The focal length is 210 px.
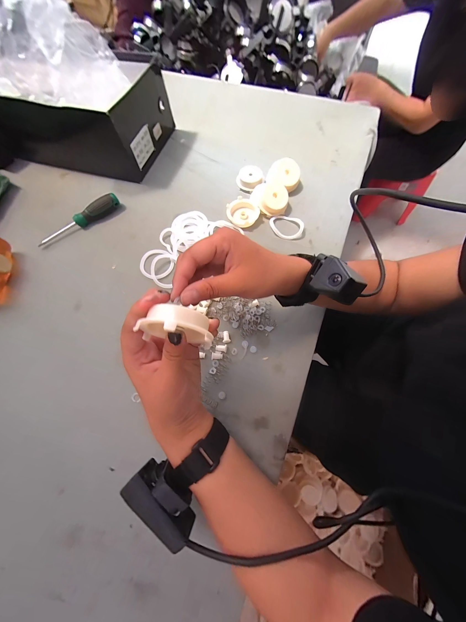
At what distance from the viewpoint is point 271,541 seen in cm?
18.8

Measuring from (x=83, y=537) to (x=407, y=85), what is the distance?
288.5 centimetres

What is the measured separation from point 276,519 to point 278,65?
3.264ft

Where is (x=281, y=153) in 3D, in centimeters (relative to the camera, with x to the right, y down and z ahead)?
(10.8, -35.2, 46.7)

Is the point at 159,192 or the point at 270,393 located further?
the point at 159,192

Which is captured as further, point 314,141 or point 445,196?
point 445,196

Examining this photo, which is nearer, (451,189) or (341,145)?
(341,145)

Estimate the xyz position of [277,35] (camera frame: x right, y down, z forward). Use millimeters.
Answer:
(124, -778, 590)

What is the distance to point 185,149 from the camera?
1.529 feet

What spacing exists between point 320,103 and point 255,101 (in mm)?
160

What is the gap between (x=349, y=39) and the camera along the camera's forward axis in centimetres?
77.9

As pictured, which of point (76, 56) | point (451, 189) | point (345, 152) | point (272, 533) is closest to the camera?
point (272, 533)

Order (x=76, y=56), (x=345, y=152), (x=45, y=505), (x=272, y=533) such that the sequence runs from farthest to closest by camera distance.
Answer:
(x=345, y=152), (x=76, y=56), (x=45, y=505), (x=272, y=533)

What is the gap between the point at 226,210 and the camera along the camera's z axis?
382mm

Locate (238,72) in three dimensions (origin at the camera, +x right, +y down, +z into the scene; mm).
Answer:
(18, -715, 628)

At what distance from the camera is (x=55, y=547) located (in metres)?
0.228

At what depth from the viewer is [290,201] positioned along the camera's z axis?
400 mm

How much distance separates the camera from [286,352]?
0.987 ft

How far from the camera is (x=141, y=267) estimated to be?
0.355 metres

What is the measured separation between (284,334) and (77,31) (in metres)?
0.546

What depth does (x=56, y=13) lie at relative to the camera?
0.283 m

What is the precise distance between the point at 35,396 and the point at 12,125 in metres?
0.573

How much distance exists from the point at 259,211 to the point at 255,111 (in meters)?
0.347
